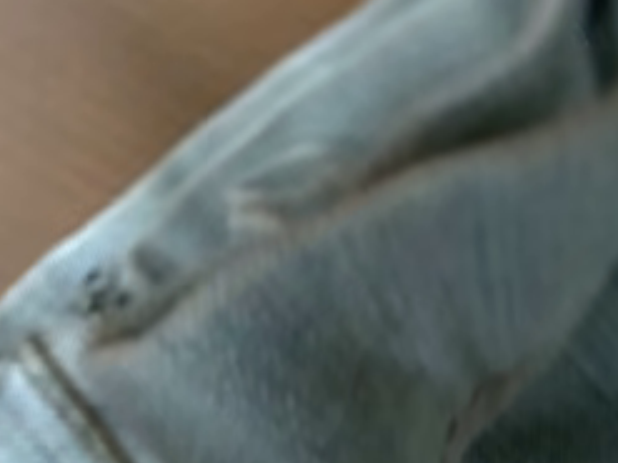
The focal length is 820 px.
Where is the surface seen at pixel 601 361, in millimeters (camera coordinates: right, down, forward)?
(41, 18, 112)

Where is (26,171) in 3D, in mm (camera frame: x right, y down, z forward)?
(-30, -7, 89)

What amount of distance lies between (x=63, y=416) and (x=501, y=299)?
5.4cm

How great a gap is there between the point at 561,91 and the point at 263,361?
0.050 meters

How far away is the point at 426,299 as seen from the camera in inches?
3.87

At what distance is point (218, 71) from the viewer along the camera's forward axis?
3.56 inches

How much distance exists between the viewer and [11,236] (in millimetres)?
90

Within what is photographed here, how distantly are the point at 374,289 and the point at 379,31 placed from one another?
1.19 inches

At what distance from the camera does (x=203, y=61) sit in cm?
9.0

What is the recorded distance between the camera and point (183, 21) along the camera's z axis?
88 millimetres

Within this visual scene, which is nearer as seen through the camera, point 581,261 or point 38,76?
point 38,76

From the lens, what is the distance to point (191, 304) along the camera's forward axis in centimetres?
9.0

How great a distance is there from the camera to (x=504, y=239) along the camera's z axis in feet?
0.332

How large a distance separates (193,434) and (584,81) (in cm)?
6.4

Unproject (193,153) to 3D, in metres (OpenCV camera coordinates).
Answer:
(-0.013, -0.009, 0.091)

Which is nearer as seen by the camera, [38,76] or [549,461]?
[38,76]

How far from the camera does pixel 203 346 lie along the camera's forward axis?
0.090 metres

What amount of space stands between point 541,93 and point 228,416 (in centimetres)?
5.4

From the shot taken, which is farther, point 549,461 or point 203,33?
point 549,461

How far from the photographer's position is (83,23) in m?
0.087
